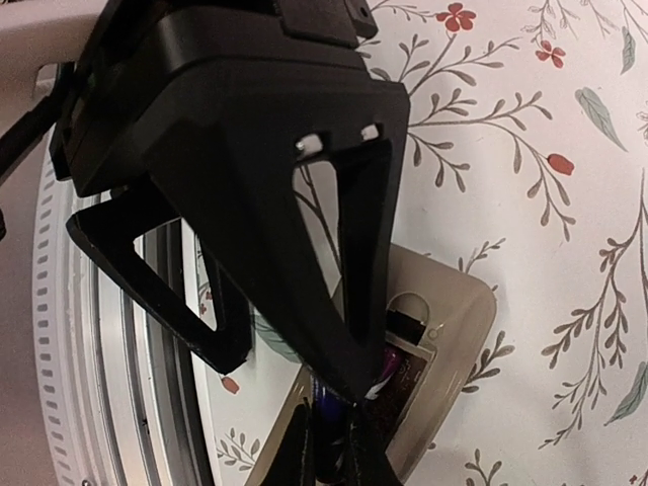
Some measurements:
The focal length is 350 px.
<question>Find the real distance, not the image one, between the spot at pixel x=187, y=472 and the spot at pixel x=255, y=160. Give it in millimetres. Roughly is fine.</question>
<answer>170 mm</answer>
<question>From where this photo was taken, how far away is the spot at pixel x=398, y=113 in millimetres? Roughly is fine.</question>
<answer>81 mm</answer>
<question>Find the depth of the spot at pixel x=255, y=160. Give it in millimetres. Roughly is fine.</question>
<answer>46 mm</answer>
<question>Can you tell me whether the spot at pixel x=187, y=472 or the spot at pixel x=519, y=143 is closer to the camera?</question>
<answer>The spot at pixel x=519, y=143</answer>
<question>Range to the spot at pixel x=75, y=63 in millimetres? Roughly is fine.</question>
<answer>58 mm</answer>
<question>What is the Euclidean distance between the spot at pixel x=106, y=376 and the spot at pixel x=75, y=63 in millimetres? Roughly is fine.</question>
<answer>159 mm</answer>
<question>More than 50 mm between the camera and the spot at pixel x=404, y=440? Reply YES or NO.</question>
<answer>YES</answer>
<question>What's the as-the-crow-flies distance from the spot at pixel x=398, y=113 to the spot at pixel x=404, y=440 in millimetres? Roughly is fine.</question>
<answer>97 mm</answer>
